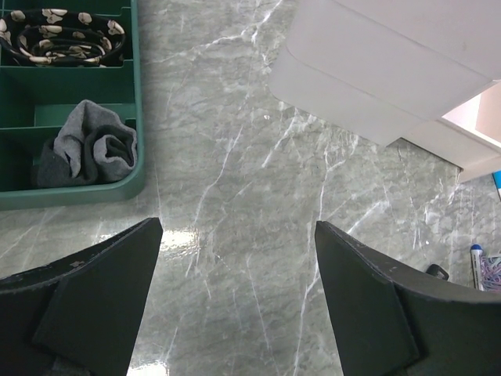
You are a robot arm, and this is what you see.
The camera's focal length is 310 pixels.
> find the forward offset of the green compartment tray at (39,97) from the fingertips along the tool axis
A) 19.0 centimeters
B) 11.6 centimeters
C) 7.0 centimeters
A)
> Must the jaws be moved left so they line up with the green compartment tray?
A) Yes
B) No
A)
